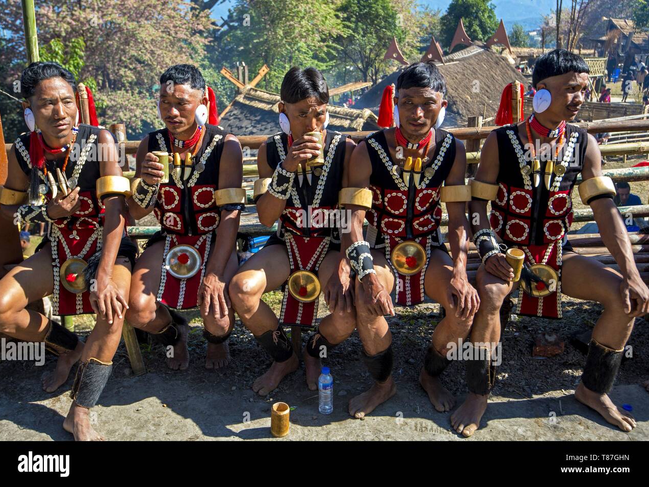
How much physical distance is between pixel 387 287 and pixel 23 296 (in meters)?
2.34

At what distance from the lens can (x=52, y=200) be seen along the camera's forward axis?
363 centimetres

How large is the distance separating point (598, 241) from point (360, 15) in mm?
30743

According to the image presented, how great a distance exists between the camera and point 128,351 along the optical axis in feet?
12.5

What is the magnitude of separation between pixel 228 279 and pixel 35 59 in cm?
397

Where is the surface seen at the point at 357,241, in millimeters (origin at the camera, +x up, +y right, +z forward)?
(13, 203, 3395)

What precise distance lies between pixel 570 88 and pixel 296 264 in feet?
6.90

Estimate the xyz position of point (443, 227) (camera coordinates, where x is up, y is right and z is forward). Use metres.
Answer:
(0.17, 1.25, 5.71)

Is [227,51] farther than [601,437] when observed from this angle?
Yes

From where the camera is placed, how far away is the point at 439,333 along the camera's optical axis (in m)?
3.42

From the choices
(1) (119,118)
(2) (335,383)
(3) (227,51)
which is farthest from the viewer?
(3) (227,51)

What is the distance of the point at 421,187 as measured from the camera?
364cm

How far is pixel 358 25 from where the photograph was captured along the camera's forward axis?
32.4m

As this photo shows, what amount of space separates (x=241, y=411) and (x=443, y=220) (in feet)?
7.91

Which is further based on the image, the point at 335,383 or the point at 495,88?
the point at 495,88

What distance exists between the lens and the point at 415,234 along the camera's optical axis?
12.2ft

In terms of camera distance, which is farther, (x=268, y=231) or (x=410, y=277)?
(x=268, y=231)

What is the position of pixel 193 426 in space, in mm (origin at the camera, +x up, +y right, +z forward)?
(-1109, -791, 3298)

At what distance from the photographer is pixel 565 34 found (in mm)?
45436

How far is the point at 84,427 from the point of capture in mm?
3154

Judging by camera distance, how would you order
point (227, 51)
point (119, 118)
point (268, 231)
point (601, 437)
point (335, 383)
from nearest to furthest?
point (601, 437)
point (335, 383)
point (268, 231)
point (119, 118)
point (227, 51)

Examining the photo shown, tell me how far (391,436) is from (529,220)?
168 cm
